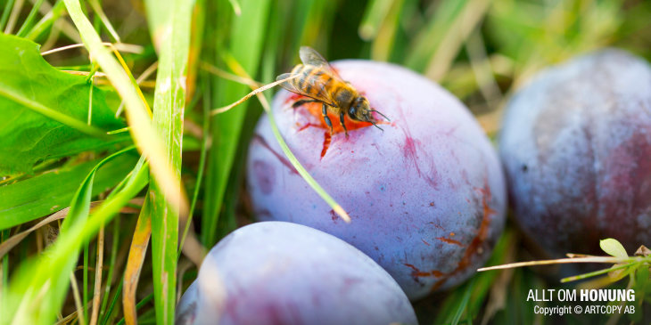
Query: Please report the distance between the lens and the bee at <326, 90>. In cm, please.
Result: 7.8 centimeters
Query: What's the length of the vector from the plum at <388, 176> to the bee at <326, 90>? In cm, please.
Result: 1.5 centimeters
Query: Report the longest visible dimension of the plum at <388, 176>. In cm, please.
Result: 3.8 centimeters
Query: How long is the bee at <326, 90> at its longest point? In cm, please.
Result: 1.5 centimeters
